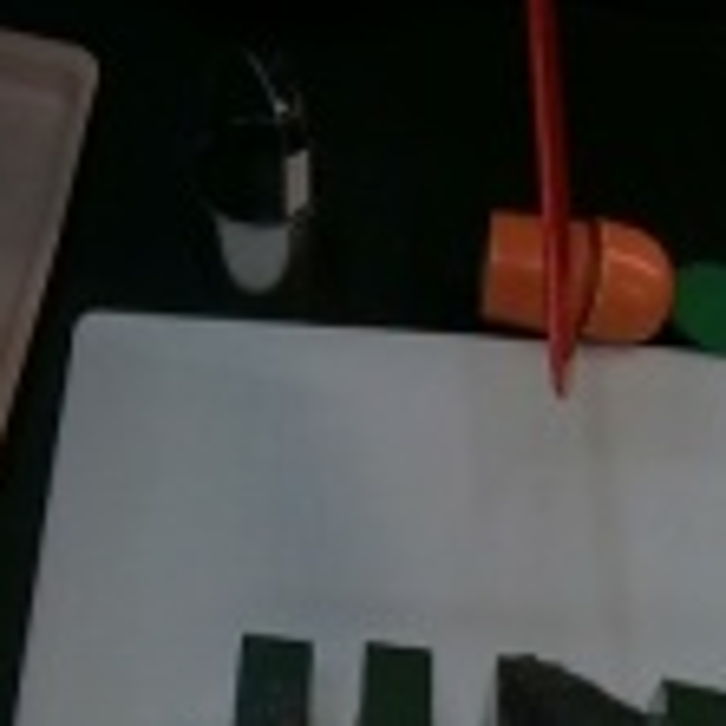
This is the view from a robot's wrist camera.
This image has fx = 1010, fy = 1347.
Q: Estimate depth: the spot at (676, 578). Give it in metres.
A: The depth is 0.329 metres.
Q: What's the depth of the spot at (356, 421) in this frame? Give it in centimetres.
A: About 35.6 centimetres.
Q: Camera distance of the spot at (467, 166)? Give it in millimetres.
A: 443 millimetres from the camera.
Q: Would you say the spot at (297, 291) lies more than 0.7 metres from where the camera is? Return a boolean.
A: false
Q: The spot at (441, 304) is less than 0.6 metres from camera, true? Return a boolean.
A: true
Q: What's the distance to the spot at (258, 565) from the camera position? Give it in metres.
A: That's 0.319 metres.
